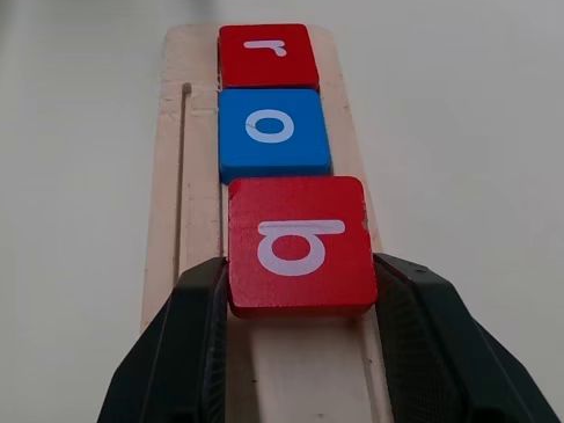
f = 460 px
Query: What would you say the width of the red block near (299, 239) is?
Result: Around 3.0 centimeters.
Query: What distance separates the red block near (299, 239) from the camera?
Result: Around 9.9 centimeters.
